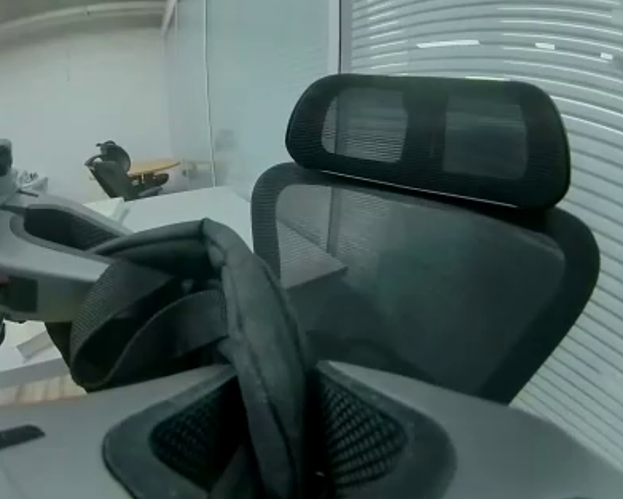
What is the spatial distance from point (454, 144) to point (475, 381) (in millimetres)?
313

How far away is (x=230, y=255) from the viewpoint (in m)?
0.112

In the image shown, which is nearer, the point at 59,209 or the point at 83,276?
the point at 83,276

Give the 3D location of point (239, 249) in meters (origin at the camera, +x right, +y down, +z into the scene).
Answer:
(-0.035, 0.000, 0.114)

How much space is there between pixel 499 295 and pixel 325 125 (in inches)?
12.61

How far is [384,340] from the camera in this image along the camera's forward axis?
35.4 centimetres

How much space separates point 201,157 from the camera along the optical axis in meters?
1.563

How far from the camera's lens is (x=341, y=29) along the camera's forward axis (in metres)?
0.420

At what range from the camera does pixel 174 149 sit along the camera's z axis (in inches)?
103.49

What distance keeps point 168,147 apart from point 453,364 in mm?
3774

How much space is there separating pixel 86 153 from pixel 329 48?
3543 mm

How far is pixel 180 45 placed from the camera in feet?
4.991

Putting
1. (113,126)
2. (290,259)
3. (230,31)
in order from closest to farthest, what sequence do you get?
(290,259) → (230,31) → (113,126)

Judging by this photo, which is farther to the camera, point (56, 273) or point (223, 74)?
point (223, 74)

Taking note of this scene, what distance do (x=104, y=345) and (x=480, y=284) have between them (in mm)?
359

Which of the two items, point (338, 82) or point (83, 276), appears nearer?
point (83, 276)

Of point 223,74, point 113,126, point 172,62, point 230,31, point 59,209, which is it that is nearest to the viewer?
point 59,209

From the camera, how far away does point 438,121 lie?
266 mm

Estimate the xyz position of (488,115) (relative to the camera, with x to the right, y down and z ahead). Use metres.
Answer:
(0.202, -0.148, 0.223)

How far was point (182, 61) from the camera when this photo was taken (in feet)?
5.120

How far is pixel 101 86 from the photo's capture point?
6.616 feet

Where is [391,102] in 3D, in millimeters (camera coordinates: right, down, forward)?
(112, -197, 295)

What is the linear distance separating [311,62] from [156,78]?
3.360 metres
